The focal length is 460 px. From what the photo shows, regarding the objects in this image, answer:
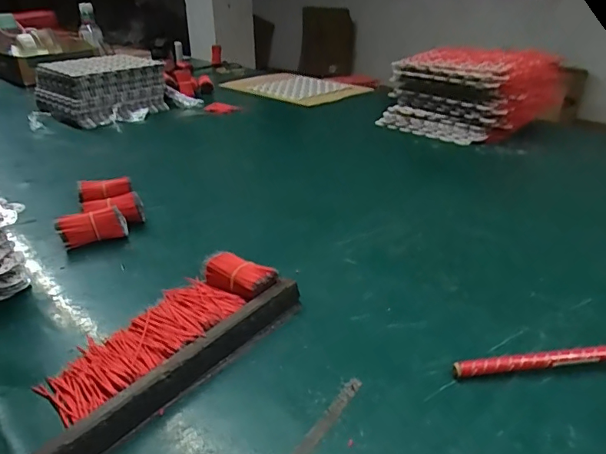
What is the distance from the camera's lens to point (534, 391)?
343 mm

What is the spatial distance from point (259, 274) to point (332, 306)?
2.92 inches

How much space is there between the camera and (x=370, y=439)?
1.017 ft

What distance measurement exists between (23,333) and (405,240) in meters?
0.40

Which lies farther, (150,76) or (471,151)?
(150,76)

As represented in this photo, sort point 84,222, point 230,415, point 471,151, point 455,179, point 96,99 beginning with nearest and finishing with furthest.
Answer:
1. point 230,415
2. point 84,222
3. point 455,179
4. point 471,151
5. point 96,99

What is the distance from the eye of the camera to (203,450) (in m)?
0.30

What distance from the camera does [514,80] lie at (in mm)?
840

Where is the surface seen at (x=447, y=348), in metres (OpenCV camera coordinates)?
(0.119, 0.101, 0.384)

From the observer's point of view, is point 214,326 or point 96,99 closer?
point 214,326

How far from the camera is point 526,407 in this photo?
330 millimetres

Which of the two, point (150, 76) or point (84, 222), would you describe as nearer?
point (84, 222)

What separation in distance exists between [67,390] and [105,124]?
836 millimetres

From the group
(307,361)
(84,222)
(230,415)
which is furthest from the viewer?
(84,222)

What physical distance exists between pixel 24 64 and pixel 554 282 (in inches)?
67.14

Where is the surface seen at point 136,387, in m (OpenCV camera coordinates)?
(-0.116, 0.112, 0.322)

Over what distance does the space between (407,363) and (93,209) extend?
0.41 m

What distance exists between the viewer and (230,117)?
1057 millimetres

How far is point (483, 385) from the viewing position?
1.146ft

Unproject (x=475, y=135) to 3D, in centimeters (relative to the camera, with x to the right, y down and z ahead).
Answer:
(32.4, -17.2, 87.0)

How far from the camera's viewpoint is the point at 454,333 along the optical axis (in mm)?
399

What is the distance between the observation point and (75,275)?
19.74 inches

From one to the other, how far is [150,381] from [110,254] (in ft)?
0.81
